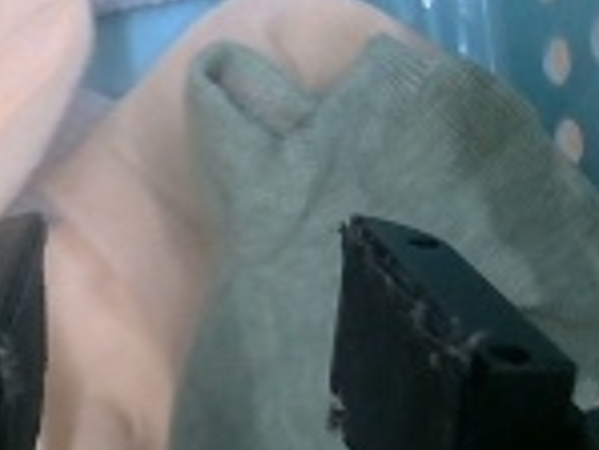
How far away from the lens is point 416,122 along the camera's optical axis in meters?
0.154

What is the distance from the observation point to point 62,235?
0.517 feet

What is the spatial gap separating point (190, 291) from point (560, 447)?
9.0 centimetres

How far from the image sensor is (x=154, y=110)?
16.6cm

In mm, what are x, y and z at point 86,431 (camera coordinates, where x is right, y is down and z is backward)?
(-39, 38, -154)

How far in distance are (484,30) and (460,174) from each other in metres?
0.045

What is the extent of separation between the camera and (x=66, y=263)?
0.158 m

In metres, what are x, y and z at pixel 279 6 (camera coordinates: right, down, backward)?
(-0.004, -0.041, -0.169)

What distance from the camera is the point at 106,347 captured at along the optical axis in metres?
0.159

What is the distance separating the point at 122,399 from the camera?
157mm

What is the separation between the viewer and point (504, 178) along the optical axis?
0.156 meters

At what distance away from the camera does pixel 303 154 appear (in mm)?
147

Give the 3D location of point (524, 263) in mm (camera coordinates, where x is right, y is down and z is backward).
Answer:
(35, 6, -152)

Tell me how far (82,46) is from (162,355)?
0.190 feet

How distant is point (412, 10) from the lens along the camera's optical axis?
183 millimetres

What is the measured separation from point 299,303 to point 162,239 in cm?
3.3

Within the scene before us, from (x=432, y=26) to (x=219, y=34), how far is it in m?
0.044

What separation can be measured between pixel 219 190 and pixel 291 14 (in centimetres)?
4.3
